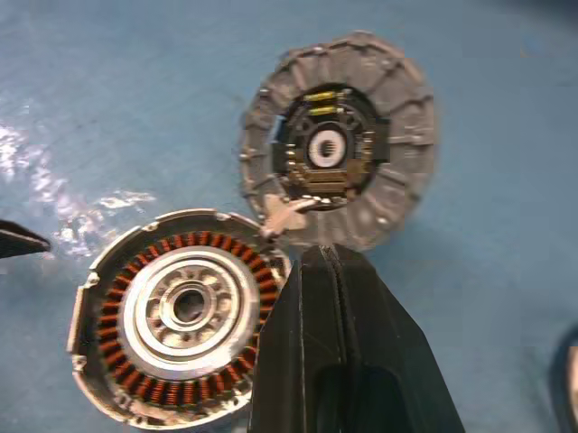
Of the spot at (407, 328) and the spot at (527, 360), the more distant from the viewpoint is the spot at (527, 360).
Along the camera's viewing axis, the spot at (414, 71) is 13.6 cm out.
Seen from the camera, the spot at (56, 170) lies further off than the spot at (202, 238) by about 6.7 cm.
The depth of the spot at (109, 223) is 22.7 cm.
